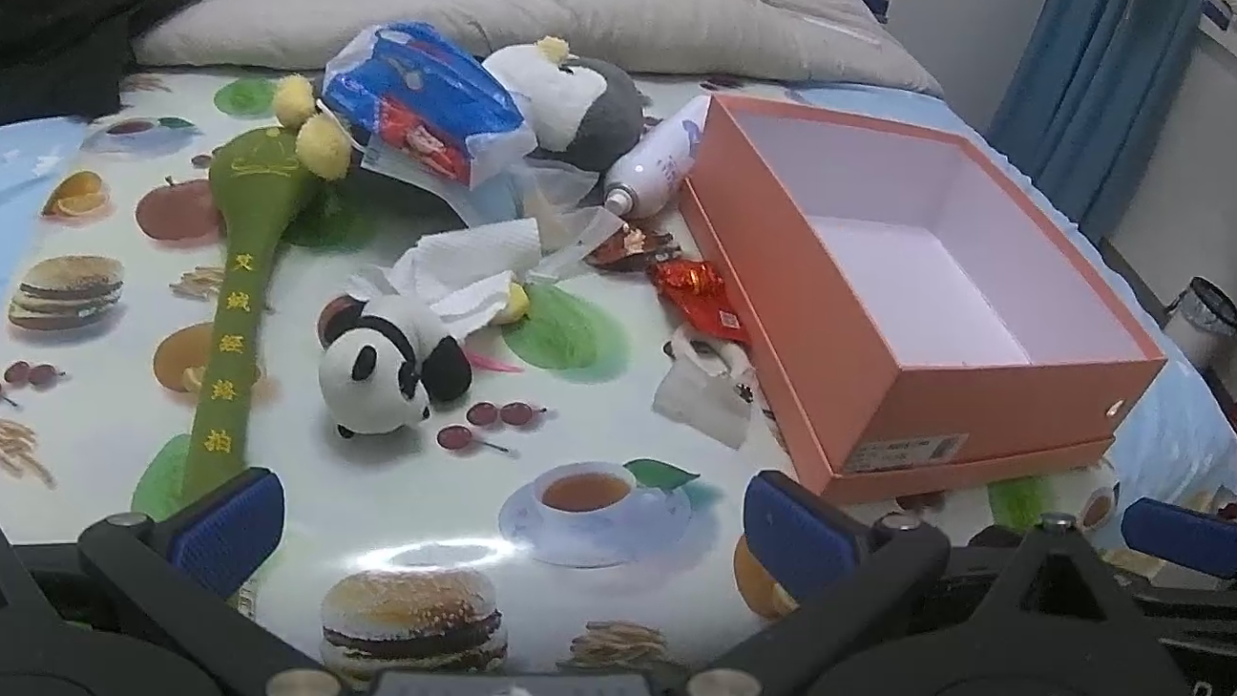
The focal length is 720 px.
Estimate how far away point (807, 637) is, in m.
0.068
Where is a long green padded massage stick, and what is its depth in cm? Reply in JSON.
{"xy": [260, 182], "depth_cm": 52.6}
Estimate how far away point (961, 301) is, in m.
0.603
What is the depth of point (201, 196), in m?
0.578
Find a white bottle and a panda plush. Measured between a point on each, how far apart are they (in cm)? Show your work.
White bottle: pixel (641, 182), depth ~ 60.7 cm
Panda plush: pixel (392, 363), depth ~ 39.2 cm
Offset in the image plane ~ 22.6 cm
Depth offset = 60.7 - 39.2 = 21.5 cm
Straight-line distance = sqrt(offset in the image plane**2 + depth offset**2) = sqrt(22.6**2 + 21.5**2) = 31.2 cm
